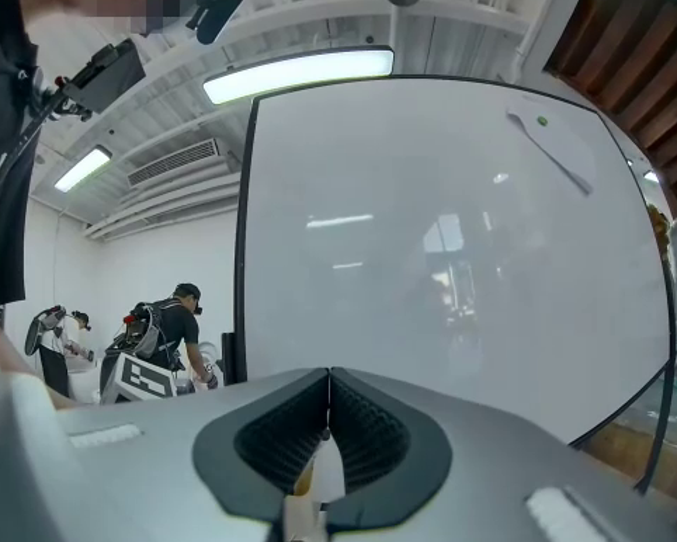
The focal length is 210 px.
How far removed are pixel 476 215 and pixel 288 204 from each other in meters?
0.34

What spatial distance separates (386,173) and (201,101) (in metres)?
1.93

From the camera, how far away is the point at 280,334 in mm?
322

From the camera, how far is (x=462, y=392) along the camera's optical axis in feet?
0.93

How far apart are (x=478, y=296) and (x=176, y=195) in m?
2.68

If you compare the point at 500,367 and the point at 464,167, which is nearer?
the point at 500,367

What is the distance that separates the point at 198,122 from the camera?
1265mm

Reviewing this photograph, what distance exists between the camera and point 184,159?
1604 millimetres

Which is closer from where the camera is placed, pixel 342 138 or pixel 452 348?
pixel 452 348

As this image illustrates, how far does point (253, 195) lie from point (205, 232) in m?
2.39

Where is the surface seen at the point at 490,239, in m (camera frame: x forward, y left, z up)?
(0.322, -0.263, 0.053)

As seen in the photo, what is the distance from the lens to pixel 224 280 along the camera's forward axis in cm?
212.0

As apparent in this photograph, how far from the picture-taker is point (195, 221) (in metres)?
2.31

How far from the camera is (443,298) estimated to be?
1.034 ft

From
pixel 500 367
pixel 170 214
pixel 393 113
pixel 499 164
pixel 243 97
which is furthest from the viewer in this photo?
pixel 170 214

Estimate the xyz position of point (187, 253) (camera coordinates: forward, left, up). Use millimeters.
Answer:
(2238, 1834, 206)

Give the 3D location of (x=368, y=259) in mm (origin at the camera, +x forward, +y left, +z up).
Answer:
(336, -48, 19)

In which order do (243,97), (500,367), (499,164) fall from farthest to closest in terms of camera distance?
(243,97), (499,164), (500,367)

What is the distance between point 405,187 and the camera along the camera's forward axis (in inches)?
13.90

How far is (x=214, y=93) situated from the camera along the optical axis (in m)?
0.96

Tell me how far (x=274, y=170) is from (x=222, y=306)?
2089 mm

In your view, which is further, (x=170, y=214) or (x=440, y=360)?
(x=170, y=214)

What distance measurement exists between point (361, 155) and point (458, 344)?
1.219 feet
